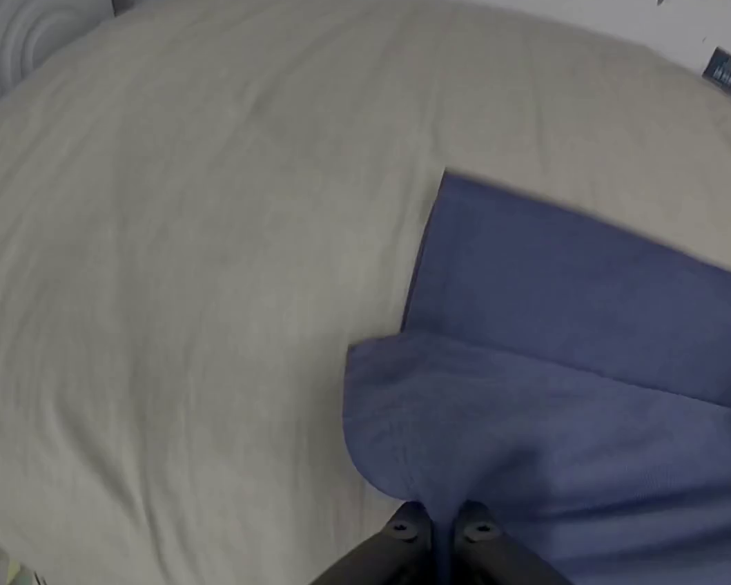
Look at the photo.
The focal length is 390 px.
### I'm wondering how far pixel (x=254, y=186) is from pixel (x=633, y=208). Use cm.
roughly 33.8 centimetres

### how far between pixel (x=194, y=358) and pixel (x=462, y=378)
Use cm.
Estimated: 15.7 centimetres.

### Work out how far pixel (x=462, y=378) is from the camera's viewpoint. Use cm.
About 20.5 centimetres from the camera.

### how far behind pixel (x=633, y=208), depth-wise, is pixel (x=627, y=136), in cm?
It's 8.1 centimetres deeper.

